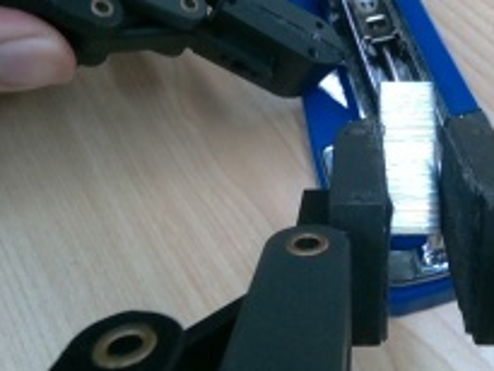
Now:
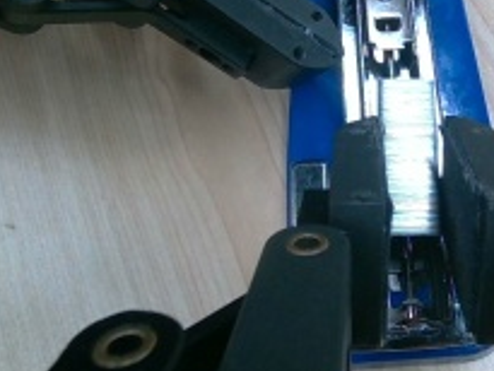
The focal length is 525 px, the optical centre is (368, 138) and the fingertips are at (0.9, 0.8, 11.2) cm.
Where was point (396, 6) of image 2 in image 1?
[379, 10]
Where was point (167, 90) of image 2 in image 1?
[194, 124]
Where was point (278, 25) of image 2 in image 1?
[292, 32]
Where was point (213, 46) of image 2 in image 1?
[243, 57]
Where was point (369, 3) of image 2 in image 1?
[357, 13]
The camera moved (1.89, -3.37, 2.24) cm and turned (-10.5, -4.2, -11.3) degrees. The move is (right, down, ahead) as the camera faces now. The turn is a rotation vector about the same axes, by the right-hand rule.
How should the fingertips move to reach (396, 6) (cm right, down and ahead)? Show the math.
Match in image 1: (379, 10)
Lens distortion: small
Without the rotation = (379, 10) rotated by (10.5, 4.2, 11.3) degrees = (456, -89)
Disparity in y = -89 - 6 = -95 px
Pixels from centre = -89 - 138 = -227 px
Depth = (focal length * move down - pixels from centre * move ahead) / disparity = (525 * (-3.37) - (-227) * 2.24) / (-95) = (-1769.25 - (-508.48)) / (-95) = -1260.77 / (-95) = 13.3 cm
Right of the camera = (x - centre x) * depth / focal length = (396 - 368) * 13.3 / 525 = 0.7 cm
Down from the camera = (y - centre y) * depth / focal length = (6 - 138) * 13.3 / 525 = -3.3 cm
From the fingertips = (right, down, depth) - fingertips = (0.7, -3.3, 13.3) - (0.9, 0.8, 11.2) = (-0.2, -4.1, 2.1) cm
Between the fingers? no
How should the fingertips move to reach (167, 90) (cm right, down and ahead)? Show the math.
Match in image 1: (194, 124)
Lens distortion: small
Without the rotation = (194, 124) rotated by (10.5, 4.2, 11.3) degrees = (247, -3)
Disparity in y = -3 - 90 = -93 px
Pixels from centre = -3 - 138 = -141 px
Depth = (focal length * move down - pixels from centre * move ahead) / disparity = (525 * (-3.37) - (-141) * 2.24) / (-93) = (-1769.25 - (-315.84)) / (-93) = -1453.41 / (-93) = 15.6 cm
Right of the camera = (x - centre x) * depth / focal length = (167 - 368) * 15.6 / 525 = -6.0 cm
Down from the camera = (y - centre y) * depth / focal length = (90 - 138) * 15.6 / 525 = -1.4 cm
From the fingertips = (right, down, depth) - fingertips = (-6.0, -1.4, 15.6) - (0.9, 0.8, 11.2) = (-6.9, -2.2, 4.4) cm
Between the fingers? no
